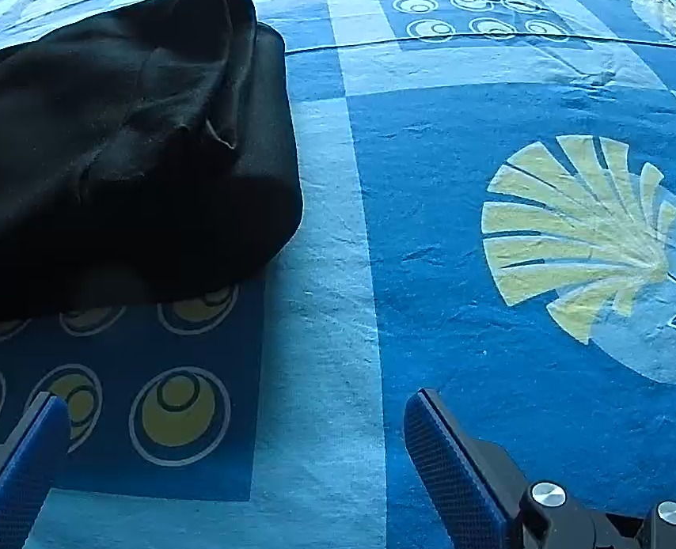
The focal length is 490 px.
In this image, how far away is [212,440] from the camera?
14.5 cm

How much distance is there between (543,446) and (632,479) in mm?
36

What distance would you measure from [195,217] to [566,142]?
0.613 ft

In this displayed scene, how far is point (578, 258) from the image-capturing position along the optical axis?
0.182 m

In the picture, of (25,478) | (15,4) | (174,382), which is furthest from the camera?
(15,4)

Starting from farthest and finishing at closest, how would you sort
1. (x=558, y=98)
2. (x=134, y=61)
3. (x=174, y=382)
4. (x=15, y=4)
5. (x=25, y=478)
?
(x=15, y=4) → (x=558, y=98) → (x=134, y=61) → (x=174, y=382) → (x=25, y=478)

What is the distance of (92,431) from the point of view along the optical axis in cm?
14.5

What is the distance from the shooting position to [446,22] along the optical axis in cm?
31.2

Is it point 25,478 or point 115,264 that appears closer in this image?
point 25,478

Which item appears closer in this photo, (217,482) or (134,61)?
(217,482)

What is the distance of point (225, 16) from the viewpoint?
8.08 inches

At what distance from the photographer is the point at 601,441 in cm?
13.7

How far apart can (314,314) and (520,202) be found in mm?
104

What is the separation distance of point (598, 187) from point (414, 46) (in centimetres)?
15.4

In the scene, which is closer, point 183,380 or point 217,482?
point 217,482

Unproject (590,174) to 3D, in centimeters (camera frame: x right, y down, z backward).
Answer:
(12.6, -4.7, -21.1)

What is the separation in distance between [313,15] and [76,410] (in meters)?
0.316

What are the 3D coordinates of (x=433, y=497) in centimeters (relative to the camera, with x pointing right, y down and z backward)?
(2.3, 5.0, -10.1)

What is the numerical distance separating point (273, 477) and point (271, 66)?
179mm

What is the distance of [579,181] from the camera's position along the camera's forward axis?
0.208 m

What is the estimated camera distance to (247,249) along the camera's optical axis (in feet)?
0.561

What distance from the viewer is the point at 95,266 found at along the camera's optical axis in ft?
0.529

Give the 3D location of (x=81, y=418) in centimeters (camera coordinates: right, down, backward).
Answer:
(-8.8, 5.2, -14.8)
